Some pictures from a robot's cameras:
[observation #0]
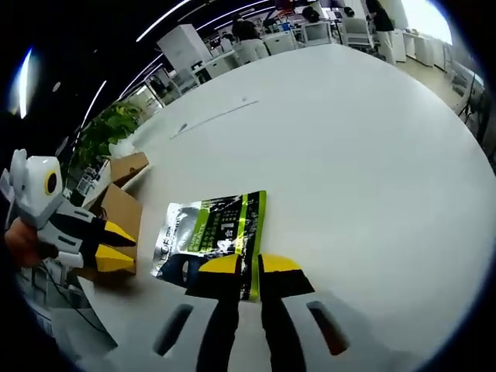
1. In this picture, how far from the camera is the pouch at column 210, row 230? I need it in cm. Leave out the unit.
18.2
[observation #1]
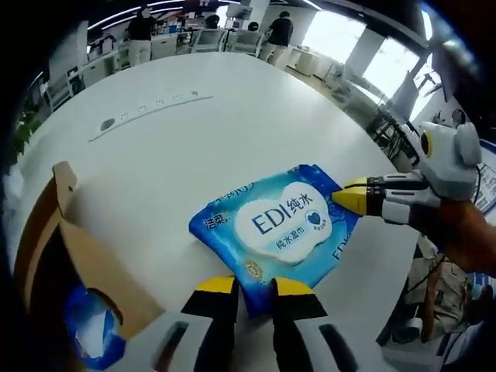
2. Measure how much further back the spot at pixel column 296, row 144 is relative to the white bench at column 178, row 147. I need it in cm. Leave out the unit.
6.5
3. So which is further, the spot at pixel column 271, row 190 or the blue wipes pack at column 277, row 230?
spot at pixel column 271, row 190
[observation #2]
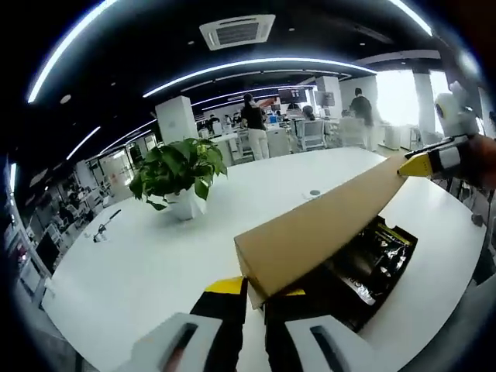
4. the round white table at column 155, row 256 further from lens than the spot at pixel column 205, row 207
no
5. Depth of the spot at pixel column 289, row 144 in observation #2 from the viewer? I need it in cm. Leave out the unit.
298.1
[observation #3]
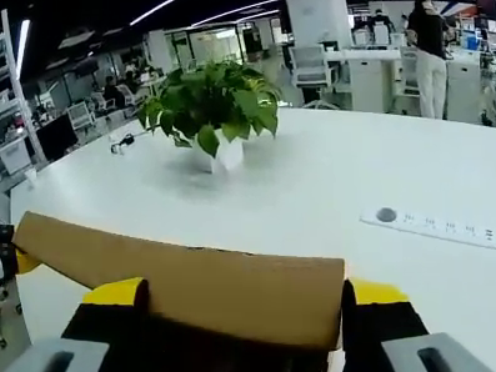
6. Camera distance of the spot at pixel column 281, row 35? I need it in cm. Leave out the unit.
514.2
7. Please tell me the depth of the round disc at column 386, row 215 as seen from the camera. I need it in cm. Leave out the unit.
43.8
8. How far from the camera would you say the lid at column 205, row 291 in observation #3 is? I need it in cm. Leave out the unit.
11.3
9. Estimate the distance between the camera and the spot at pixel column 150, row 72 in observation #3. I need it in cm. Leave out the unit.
562.7
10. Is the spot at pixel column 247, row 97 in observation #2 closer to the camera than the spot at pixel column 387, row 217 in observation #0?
no
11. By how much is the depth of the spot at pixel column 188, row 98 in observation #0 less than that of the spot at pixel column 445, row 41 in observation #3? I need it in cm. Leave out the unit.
91.8
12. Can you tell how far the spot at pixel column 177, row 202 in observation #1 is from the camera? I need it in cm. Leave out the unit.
17.6
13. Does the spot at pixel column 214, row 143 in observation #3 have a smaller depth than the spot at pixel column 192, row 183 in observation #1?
no
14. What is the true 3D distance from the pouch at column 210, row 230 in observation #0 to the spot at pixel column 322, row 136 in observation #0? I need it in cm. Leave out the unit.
18.9
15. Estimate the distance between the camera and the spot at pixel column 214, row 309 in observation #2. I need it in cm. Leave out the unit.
6.5
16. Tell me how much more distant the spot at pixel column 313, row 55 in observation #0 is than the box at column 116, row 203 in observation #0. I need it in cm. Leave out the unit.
23.5
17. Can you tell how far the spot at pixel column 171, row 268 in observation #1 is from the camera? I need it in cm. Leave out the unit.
14.1
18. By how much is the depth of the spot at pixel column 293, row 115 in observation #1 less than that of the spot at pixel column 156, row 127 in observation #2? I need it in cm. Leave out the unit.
416.2
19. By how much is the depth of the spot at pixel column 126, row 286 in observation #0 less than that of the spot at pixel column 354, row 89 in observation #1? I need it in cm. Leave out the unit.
103.1
